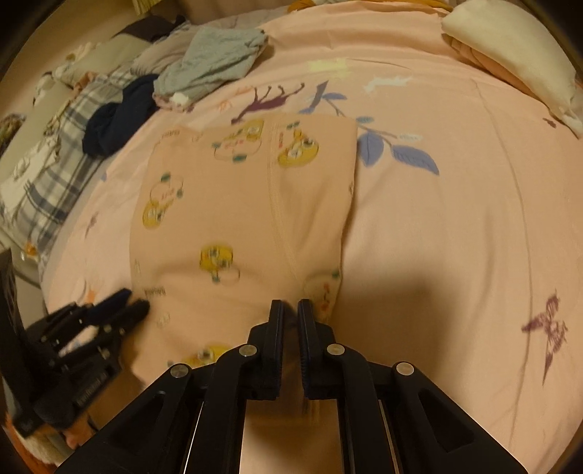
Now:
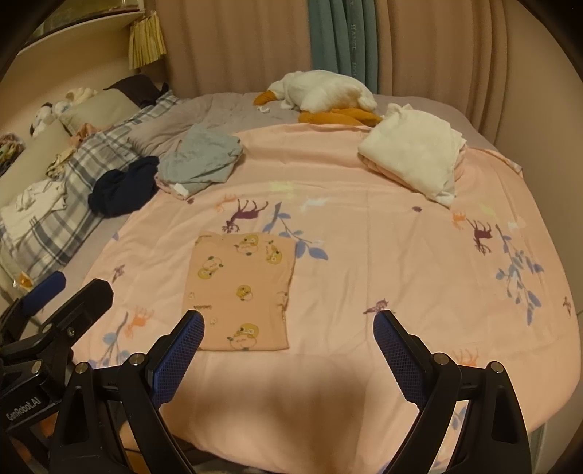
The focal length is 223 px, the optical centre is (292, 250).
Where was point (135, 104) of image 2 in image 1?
[145, 41]
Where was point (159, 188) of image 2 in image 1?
[159, 107]
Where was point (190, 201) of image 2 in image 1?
[189, 110]
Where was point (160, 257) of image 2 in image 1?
[131, 191]
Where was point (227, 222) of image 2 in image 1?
[232, 121]
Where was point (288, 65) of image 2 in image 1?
out of view
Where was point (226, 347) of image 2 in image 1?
hidden
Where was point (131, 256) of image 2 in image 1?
[107, 198]
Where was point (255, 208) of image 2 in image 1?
[282, 94]
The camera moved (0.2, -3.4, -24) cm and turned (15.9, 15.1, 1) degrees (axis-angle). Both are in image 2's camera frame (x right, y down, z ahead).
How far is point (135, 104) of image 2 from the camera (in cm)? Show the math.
Same point in image 1: (145, 41)
Lens distortion: too large to triangulate
Estimated depth ≈ 79.7 cm
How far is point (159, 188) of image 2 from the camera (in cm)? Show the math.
Same point in image 1: (159, 107)
Lens distortion: too large to triangulate
Estimated depth ≈ 60.7 cm
